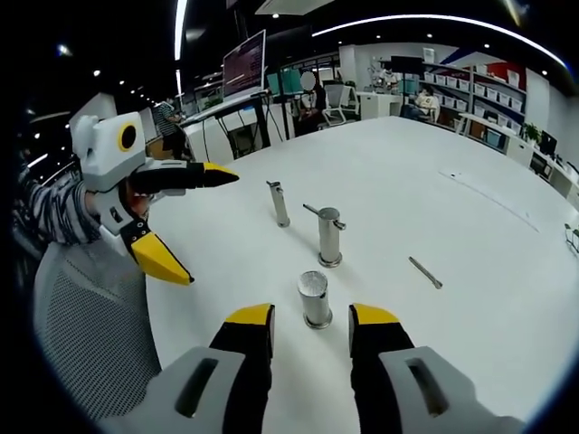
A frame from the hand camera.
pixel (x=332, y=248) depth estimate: 18.6 centimetres
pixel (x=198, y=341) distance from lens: 14.3 centimetres
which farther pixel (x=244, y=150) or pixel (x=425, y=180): pixel (x=244, y=150)
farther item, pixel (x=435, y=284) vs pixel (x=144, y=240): pixel (x=435, y=284)
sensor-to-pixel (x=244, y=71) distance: 51.7 centimetres
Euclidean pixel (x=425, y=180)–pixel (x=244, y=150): 237.3 centimetres
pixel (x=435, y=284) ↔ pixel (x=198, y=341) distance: 25.0 centimetres
